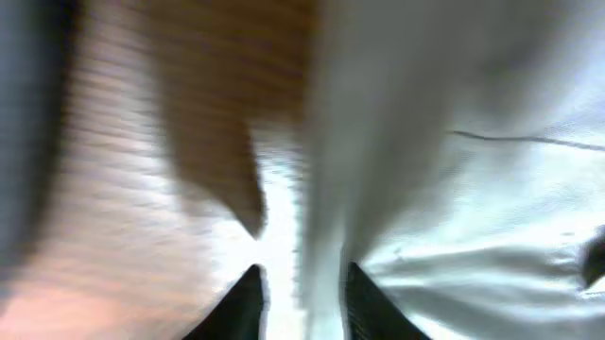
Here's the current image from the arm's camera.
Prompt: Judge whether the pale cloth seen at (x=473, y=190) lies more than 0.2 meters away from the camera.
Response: No.

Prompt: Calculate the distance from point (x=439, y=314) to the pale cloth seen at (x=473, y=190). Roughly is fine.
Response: ~0.07 meters.

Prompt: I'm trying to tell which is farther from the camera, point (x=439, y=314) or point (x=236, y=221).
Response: Point (x=439, y=314).

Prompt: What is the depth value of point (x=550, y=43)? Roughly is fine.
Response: ~0.09 meters.

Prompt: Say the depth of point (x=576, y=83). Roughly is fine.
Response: ~0.09 meters.

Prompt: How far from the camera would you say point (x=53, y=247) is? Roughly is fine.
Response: ~0.10 meters.

